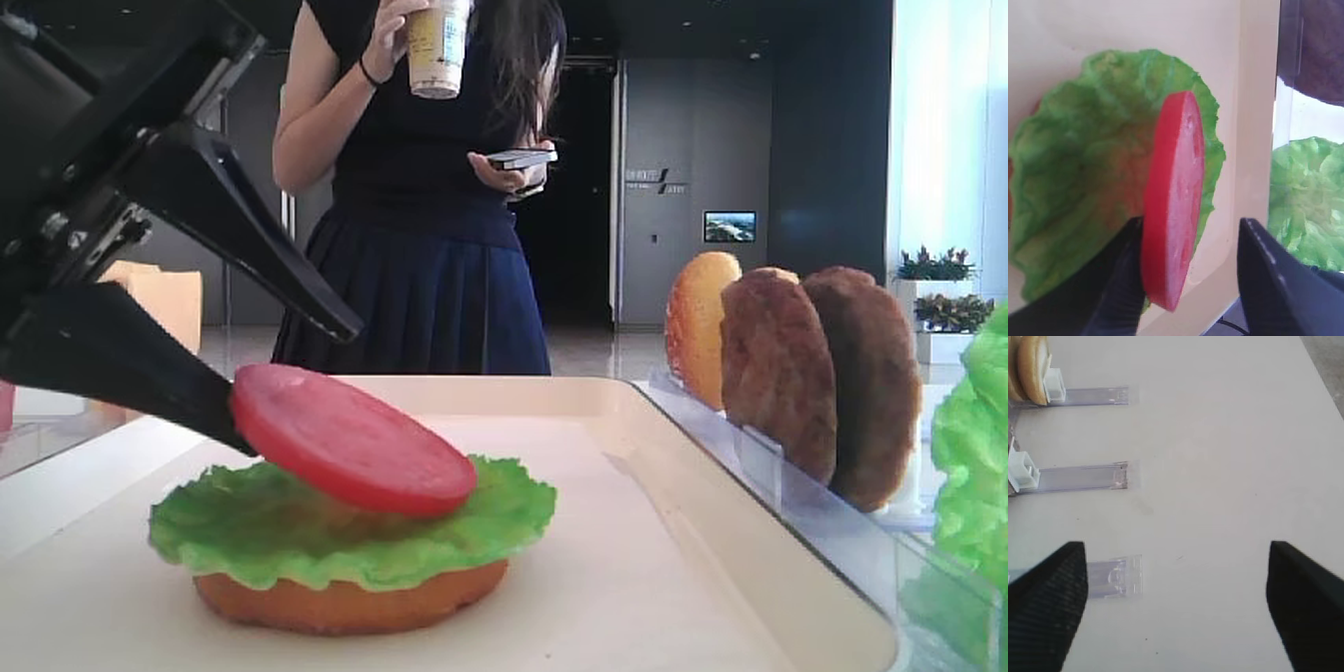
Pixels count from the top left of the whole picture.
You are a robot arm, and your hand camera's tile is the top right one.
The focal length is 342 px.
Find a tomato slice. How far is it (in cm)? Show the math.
Location: (1174, 211)
Endpoints: (1162, 307), (1183, 91)
Size in pixels = √((1183 - 1162)² + (307 - 91)²) = 217 px
Physical size ≈ 6.9 cm
Depth = focal length × physical size / size in pixels = 342 × 6.9 / 217 = 10.9 cm
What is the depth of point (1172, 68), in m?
0.155
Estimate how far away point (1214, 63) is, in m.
0.214
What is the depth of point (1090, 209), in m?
0.133
